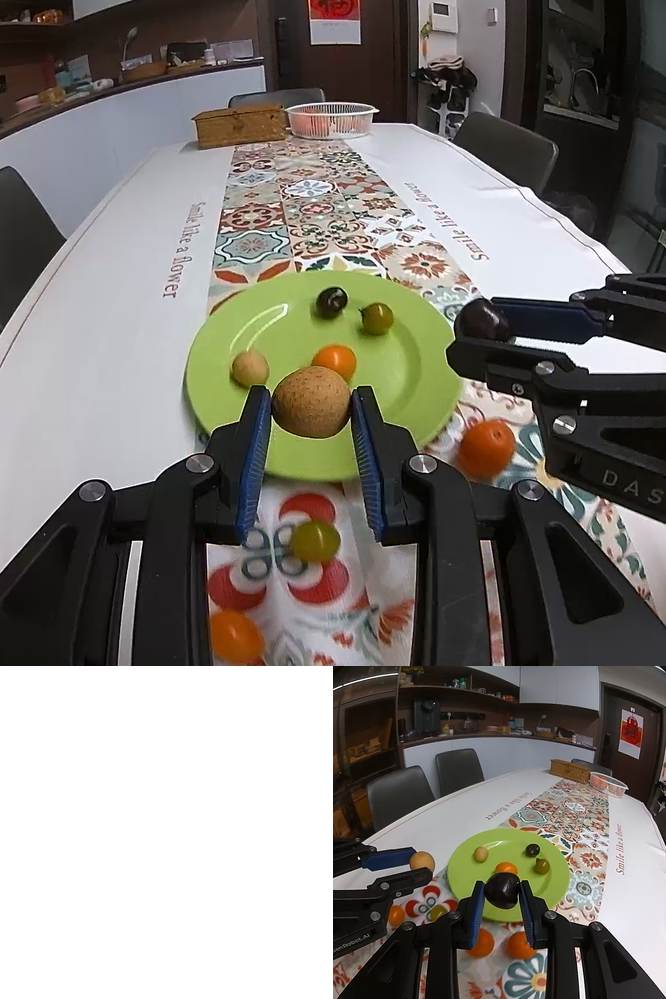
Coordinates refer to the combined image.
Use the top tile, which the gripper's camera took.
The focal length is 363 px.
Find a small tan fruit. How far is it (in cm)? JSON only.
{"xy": [250, 368], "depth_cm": 26.8}
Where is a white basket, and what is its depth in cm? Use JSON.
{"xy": [331, 120], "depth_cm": 89.0}
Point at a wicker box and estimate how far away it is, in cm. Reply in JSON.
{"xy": [239, 125], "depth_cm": 91.7}
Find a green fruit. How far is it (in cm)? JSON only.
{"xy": [315, 540], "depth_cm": 16.9}
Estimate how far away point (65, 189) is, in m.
1.19
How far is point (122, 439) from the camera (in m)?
0.25
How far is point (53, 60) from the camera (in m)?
1.44
